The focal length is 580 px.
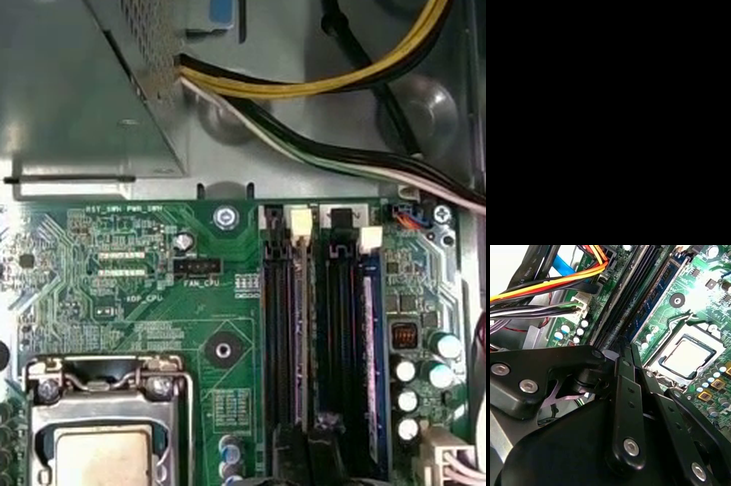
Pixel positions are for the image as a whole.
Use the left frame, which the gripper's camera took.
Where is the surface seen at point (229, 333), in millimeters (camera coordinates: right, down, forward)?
(-4, 29, 191)

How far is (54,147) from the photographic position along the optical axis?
0.15 m

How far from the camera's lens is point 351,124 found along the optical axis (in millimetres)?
205

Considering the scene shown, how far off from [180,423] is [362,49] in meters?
0.14

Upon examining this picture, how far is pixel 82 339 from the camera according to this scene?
0.626ft

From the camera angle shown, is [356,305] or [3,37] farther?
[356,305]

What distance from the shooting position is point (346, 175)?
199 mm

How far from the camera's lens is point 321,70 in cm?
20.7

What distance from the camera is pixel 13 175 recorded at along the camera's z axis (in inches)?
7.72

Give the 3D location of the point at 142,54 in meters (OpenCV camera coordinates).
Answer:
(-0.019, -0.035, 0.107)

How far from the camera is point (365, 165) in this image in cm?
19.1

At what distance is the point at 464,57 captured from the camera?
206 millimetres

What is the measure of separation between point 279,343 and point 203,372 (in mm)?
27

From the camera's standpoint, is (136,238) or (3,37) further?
(136,238)

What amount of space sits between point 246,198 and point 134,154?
0.149ft

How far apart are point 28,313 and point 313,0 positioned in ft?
0.48
